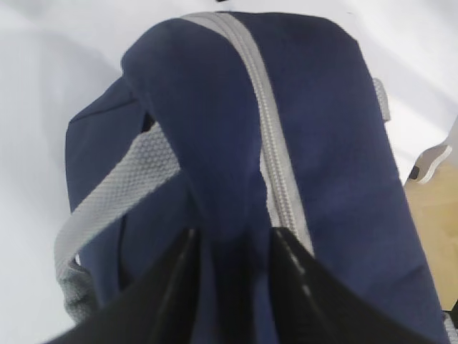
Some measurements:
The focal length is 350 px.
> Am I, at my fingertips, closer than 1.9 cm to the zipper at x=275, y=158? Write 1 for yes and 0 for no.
0
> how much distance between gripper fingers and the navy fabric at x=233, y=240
Estimated at 1.2 cm.
